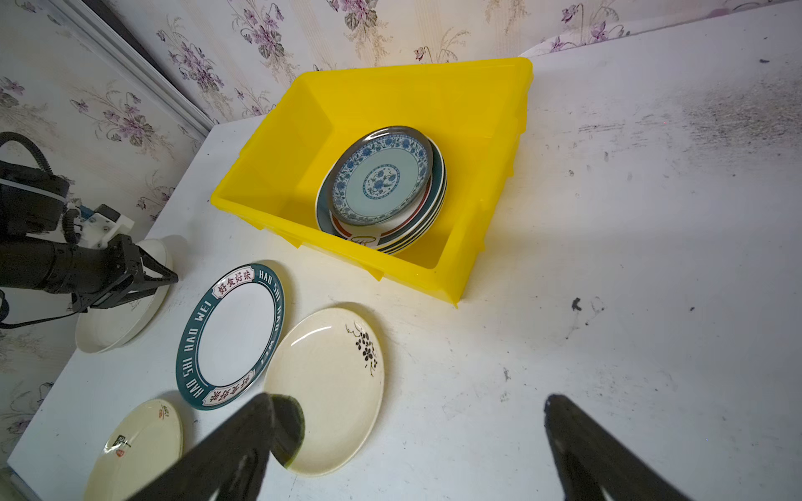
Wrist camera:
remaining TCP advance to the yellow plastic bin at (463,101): 324 mm.
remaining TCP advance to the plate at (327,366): 170 mm.
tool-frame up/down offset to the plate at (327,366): 171 mm down.
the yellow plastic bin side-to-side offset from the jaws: 75 mm right.
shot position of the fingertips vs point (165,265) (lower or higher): Lower.
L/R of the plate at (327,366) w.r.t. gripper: Left.
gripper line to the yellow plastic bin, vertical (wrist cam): 83 mm up.
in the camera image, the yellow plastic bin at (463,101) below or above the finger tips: Above.
